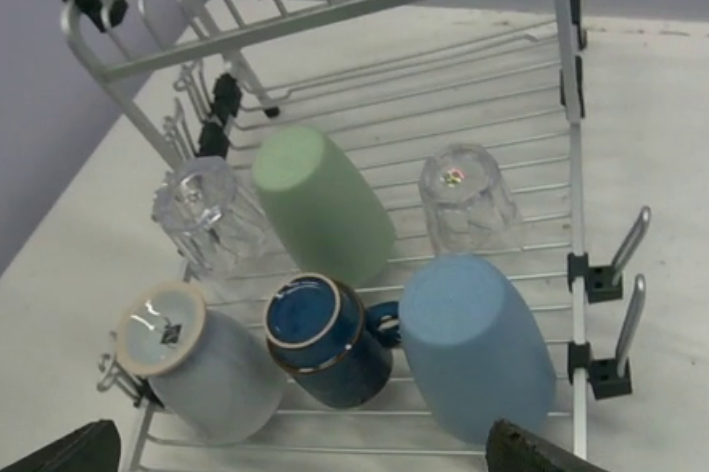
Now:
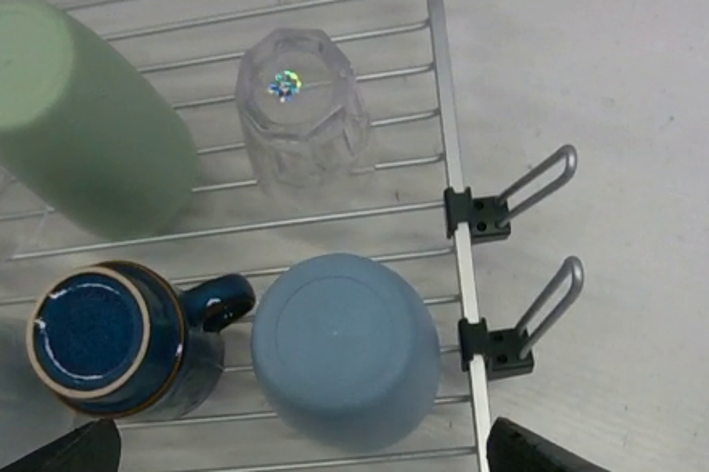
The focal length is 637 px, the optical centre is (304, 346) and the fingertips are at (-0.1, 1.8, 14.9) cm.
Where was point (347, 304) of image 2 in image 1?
[460, 281]
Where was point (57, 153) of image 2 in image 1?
[303, 209]
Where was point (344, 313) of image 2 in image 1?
[457, 286]
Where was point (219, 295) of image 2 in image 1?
[391, 313]
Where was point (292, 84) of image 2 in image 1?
[457, 177]
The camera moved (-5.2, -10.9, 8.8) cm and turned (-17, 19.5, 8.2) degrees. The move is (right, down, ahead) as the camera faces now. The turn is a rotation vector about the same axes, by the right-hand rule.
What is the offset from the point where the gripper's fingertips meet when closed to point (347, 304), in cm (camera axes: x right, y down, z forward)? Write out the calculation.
Match in image 1: (460, 281)
Lens distortion: small
Without the rotation = (460, 281) rotated by (17, -19.5, -8.2) degrees = (217, 73)
Shift in y = 73 - 304 = -231 px
Pixels from centre = 73 - 346 = -273 px
Depth = (focal length * move down - pixels from centre * move ahead) / shift = (637 * (-10.9) - (-273) * 8.8) / (-231) = (-6943.3 - (-2402.4)) / (-231) = -4540.9 / (-231) = 19.7 cm
Right of the camera = (x - centre x) * depth / focal length = (347 - 304) * 19.7 / 637 = 1.3 cm
Down from the camera = (y - centre y) * depth / focal length = (304 - 346) * 19.7 / 637 = -1.3 cm
From the fingertips = (right, down, depth) - fingertips = (1.3, -1.3, 19.7) - (-0.1, 1.8, 14.9) = (1.4, -3.1, 4.8) cm
Between the fingers? no
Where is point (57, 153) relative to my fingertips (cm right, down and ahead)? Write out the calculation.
Match in image 1: (303, 209)
Lens distortion: small
Without the rotation = (303, 209) rotated by (17, -19.5, -8.2) degrees = (22, -10)
Shift in y = -10 - 153 = -163 px
Pixels from centre = -10 - 346 = -356 px
Depth = (focal length * move down - pixels from centre * move ahead) / shift = (637 * (-10.9) - (-356) * 8.8) / (-163) = (-6943.3 - (-3132.8)) / (-163) = -3810.5 / (-163) = 23.4 cm
Right of the camera ~ -9.2 cm
Down from the camera ~ -7.2 cm
From the fingertips = (right, down, depth) - fingertips = (-9.2, -7.2, 23.4) - (-0.1, 1.8, 14.9) = (-9.1, -9.0, 8.5) cm
Between the fingers? no
